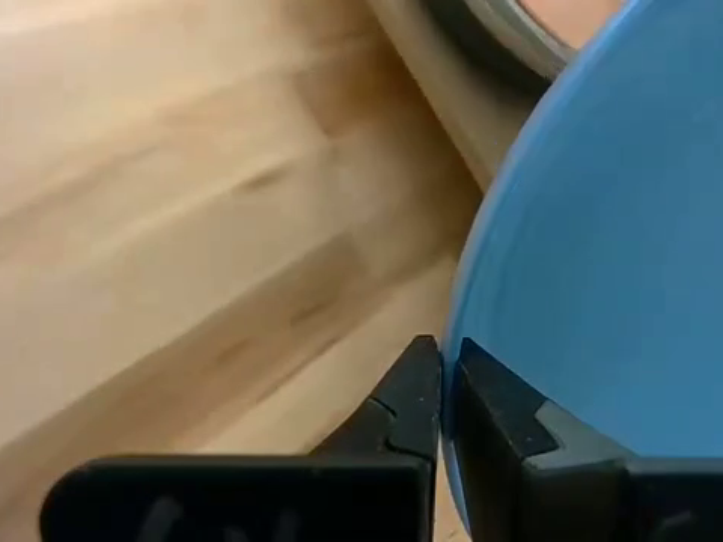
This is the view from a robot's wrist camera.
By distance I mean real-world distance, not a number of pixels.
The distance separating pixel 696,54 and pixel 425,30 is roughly 0.159 meters.
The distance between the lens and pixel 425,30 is 0.238 meters.
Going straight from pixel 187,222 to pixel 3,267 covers 0.068 meters.
